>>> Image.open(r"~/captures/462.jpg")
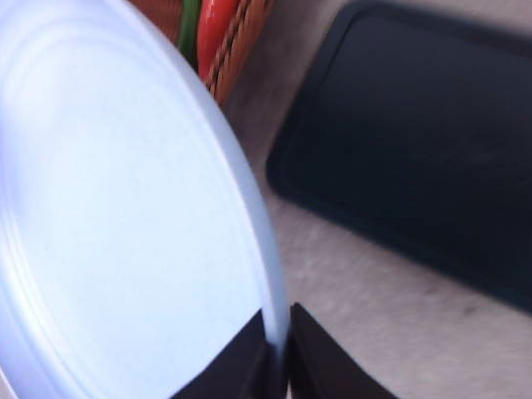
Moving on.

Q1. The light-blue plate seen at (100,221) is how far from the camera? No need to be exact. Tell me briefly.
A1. Around 17 centimeters.

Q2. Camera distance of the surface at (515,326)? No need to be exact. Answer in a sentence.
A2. It's about 26 centimeters away.

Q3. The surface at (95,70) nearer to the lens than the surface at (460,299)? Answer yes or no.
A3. Yes

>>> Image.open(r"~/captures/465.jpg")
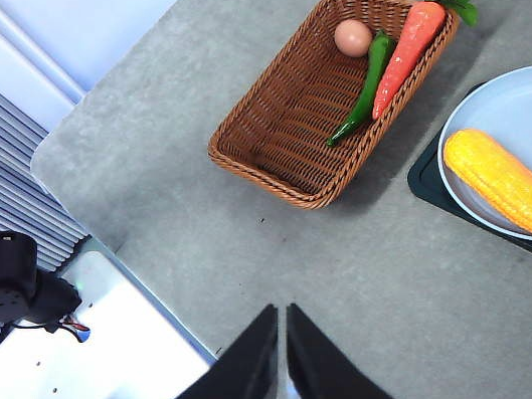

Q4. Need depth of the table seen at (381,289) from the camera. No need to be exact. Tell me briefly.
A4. Approximately 45 centimeters.

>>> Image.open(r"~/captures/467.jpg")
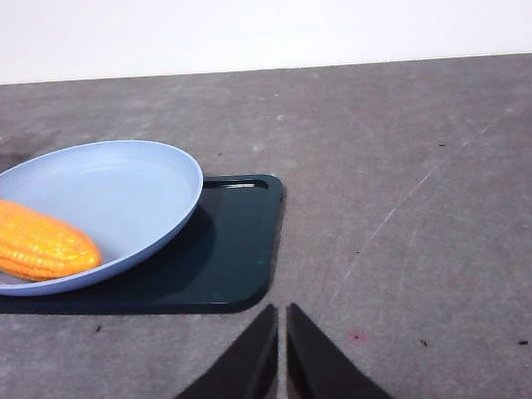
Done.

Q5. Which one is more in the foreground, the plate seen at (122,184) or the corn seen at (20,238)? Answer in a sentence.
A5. It looks like the corn is nearer.

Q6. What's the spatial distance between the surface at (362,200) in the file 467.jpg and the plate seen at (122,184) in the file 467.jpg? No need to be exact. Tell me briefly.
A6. 22 centimeters

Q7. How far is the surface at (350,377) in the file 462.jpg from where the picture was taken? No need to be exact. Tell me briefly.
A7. Estimated at 8 centimeters.

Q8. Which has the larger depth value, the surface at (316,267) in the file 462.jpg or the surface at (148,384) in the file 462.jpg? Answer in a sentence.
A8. That's the surface at (316,267) in the file 462.jpg.

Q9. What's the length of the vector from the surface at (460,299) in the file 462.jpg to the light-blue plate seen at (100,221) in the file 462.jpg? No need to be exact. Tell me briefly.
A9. About 21 centimeters, straight-line.

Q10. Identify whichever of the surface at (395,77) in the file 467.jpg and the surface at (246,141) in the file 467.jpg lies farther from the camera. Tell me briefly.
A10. The surface at (395,77) in the file 467.jpg.

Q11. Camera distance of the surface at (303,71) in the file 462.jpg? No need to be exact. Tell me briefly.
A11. Roughly 34 centimeters from the viewpoint.

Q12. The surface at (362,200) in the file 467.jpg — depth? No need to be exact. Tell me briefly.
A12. Roughly 38 centimeters from the viewpoint.

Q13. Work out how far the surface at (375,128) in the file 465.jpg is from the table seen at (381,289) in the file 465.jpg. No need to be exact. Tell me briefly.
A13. roughly 17 centimeters

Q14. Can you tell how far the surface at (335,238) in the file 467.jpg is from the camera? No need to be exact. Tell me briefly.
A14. Roughly 34 centimeters from the viewpoint.

